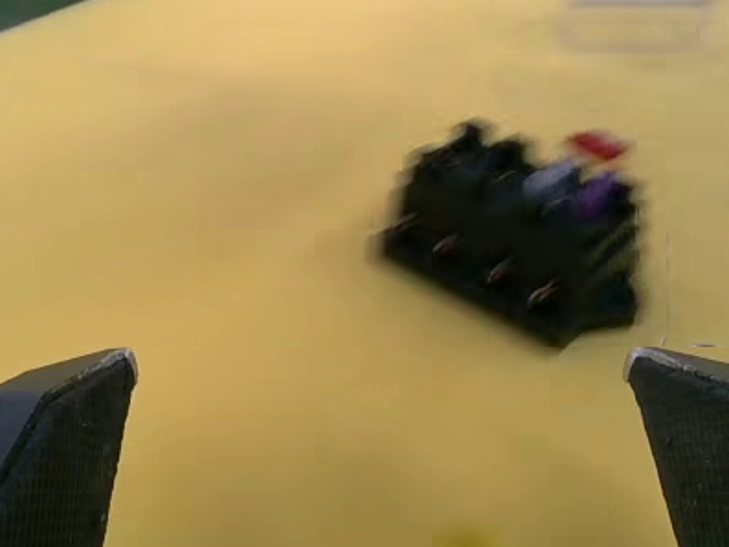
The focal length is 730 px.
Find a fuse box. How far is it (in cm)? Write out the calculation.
Position in the image: (515, 232)
Edges: (401, 188), (635, 279)
Span in pixels = √((635 - 401)² + (279 - 188)²) = 251 px
Actual span ≈ 6.8 cm
Distance = focal length · actual span / span in pixels = 730 · 6.8 / 251 = 19.8 cm
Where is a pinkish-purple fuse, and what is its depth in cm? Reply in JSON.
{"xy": [588, 200], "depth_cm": 18.5}
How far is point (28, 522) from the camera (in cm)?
6.7
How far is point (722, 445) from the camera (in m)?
0.079
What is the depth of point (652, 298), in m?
0.204
